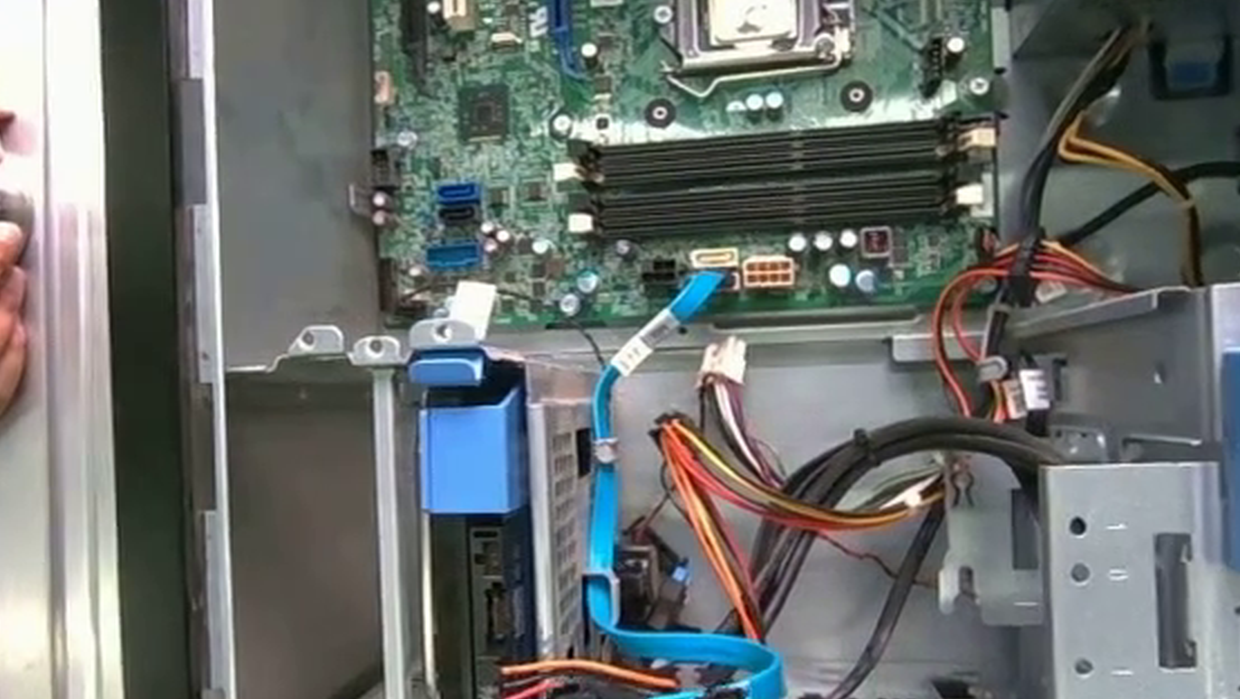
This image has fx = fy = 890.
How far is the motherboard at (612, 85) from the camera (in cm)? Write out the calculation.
Physical size ≈ 25.0 cm
Endpoints: (377, 85), (994, 85)
Apparent size = 994 - 377 = 617 px
Distance from the camera = focal length × physical size / apparent size = 890 × 25.0 / 617 = 36.1 cm
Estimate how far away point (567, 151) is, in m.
0.35
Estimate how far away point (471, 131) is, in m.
0.38
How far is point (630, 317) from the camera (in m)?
0.36
